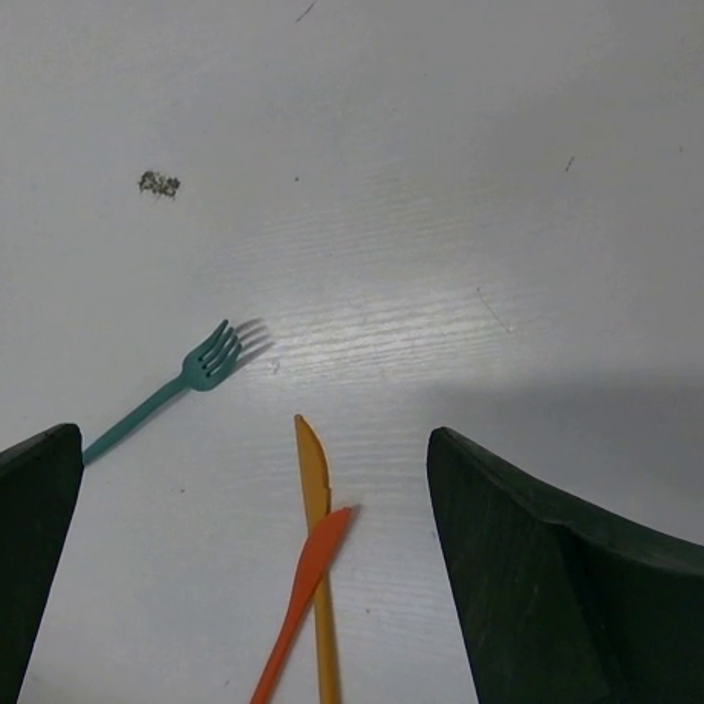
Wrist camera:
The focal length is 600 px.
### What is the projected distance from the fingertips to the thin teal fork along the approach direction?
12.2 cm

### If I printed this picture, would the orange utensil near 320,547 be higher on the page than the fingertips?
no

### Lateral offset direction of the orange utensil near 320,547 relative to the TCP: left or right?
right

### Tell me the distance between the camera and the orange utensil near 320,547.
28.6 cm

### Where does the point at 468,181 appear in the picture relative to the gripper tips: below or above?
above

